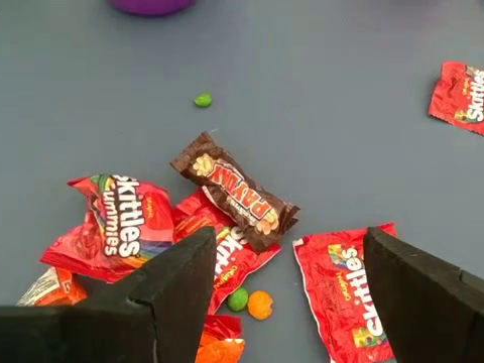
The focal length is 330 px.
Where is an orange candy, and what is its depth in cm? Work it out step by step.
Pixel: (258, 306)
Edges: (258, 319), (261, 291)
Span in the image = √((261 - 258)² + (319 - 291)²) = 28 px
Physical span ≈ 1.6 cm
Depth = focal length · physical span / span in the image = 330 · 1.6 / 28 = 18.9 cm
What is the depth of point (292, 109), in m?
0.294
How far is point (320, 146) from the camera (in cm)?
27.4
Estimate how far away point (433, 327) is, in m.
0.070
